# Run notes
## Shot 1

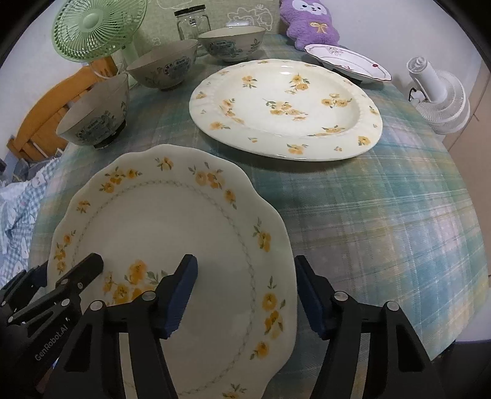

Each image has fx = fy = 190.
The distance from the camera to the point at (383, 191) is 14.0 cm.
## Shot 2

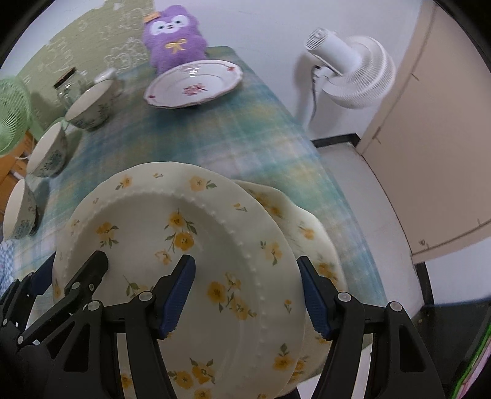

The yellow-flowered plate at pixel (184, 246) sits 12.6 cm from the camera.
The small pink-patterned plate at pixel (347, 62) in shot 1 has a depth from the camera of 26.2 cm.
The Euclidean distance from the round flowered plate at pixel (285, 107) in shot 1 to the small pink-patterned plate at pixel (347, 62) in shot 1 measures 26.8 cm.
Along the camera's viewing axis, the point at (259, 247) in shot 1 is 10.5 cm out.
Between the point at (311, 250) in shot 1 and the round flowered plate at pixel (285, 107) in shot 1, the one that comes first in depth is the point at (311, 250) in shot 1.
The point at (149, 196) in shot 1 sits 14.1 cm from the camera.
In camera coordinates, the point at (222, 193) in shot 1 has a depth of 12.3 cm.
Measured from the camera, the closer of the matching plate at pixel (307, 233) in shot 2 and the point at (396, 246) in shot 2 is the matching plate at pixel (307, 233) in shot 2.
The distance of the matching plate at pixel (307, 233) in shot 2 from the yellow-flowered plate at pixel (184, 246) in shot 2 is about 9.8 cm.
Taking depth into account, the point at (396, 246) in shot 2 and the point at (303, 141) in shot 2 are 108.7 cm apart.
